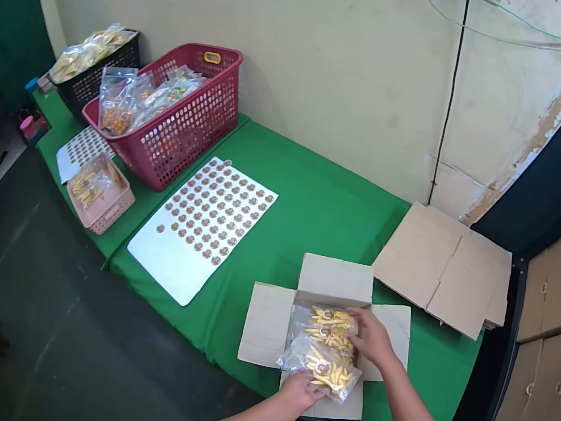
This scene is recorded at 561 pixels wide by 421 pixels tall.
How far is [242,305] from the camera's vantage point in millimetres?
737

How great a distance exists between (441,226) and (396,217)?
0.159 metres

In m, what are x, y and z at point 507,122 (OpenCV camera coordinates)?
(0.555, -0.222, 0.480)

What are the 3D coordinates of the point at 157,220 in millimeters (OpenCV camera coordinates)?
(-427, 35, 877)

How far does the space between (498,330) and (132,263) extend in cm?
119.5

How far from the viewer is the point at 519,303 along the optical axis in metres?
0.569

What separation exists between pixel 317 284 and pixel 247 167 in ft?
1.705

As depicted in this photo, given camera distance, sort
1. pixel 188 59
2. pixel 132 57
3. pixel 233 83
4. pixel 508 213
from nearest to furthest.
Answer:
pixel 508 213 → pixel 233 83 → pixel 188 59 → pixel 132 57

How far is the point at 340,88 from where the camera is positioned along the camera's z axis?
75.4cm

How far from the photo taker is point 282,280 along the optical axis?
2.519 feet

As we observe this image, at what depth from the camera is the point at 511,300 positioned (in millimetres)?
608

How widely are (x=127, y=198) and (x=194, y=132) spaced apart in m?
0.332

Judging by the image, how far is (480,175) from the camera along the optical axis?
64.2 cm

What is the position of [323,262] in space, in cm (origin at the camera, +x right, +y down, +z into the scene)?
(10.9, 13.3, 68.5)

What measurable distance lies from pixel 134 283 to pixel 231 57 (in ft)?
2.771

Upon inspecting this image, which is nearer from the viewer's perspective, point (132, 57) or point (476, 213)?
point (476, 213)

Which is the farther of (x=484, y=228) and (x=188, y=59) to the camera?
(x=188, y=59)

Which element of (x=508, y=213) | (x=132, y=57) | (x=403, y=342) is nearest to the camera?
(x=403, y=342)

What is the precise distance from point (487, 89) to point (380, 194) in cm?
52.3

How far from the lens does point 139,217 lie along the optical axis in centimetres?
87.6

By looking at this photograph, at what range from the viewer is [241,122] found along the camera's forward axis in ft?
3.619

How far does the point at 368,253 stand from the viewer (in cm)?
79.7

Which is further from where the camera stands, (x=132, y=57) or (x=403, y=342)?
(x=132, y=57)
